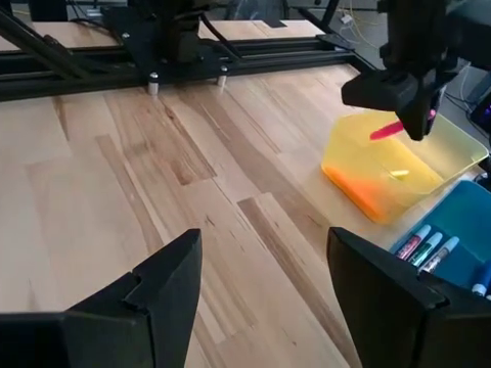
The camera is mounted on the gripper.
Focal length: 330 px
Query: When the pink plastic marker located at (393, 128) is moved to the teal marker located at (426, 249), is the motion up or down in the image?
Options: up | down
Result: down
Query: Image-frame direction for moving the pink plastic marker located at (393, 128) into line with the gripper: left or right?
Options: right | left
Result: left
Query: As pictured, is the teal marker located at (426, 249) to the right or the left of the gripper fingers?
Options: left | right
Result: right
